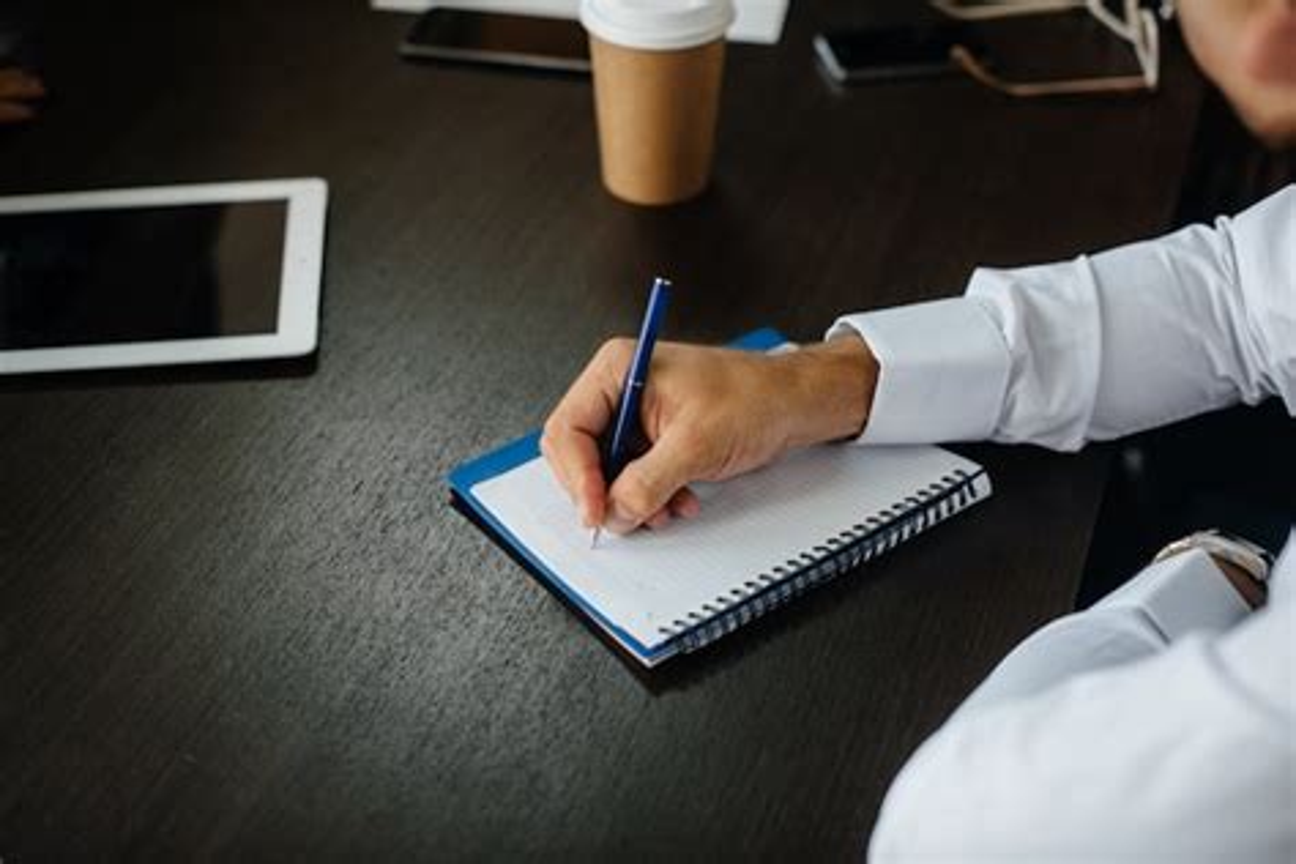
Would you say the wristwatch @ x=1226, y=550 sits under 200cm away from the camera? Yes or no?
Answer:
Yes.
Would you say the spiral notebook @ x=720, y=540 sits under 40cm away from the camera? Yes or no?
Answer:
No.
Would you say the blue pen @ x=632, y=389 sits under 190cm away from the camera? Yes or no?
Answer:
Yes.
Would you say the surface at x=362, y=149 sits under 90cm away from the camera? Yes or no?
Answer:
No.
